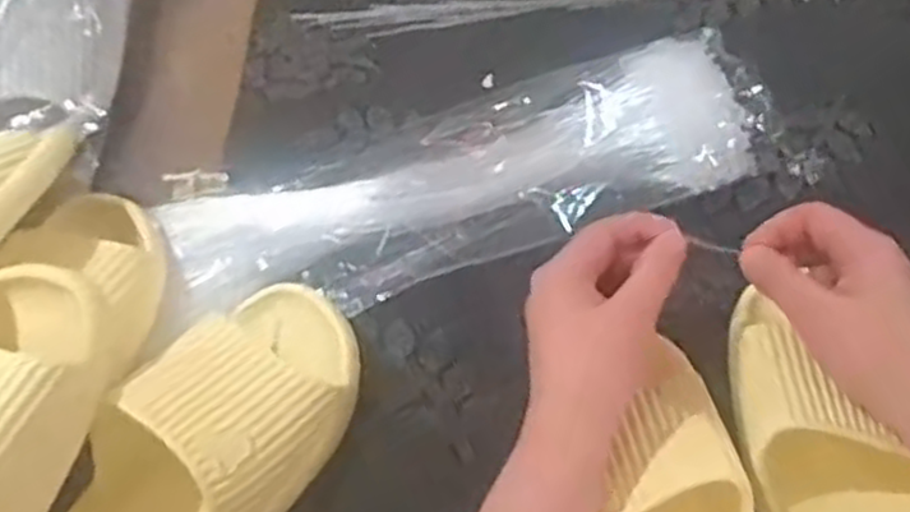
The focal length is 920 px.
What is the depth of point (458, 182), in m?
0.587
